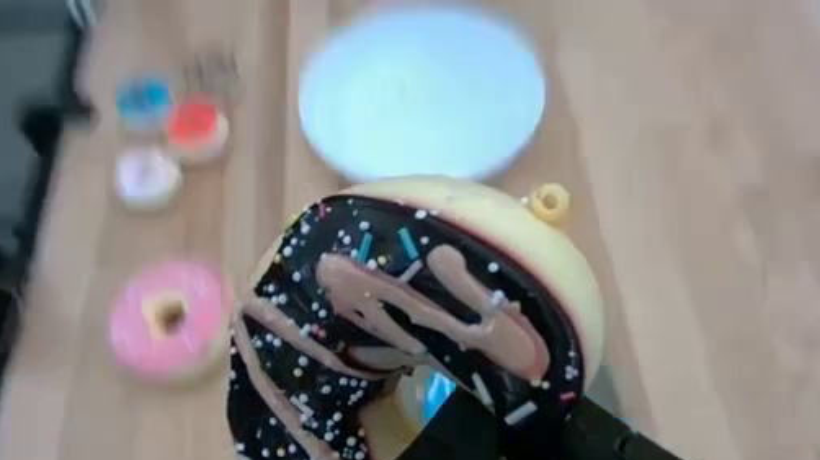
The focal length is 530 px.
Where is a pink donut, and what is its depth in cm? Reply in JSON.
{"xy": [170, 312], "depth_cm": 33.7}
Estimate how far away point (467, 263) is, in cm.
7.9
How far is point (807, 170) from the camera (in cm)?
39.7
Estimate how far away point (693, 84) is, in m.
0.434
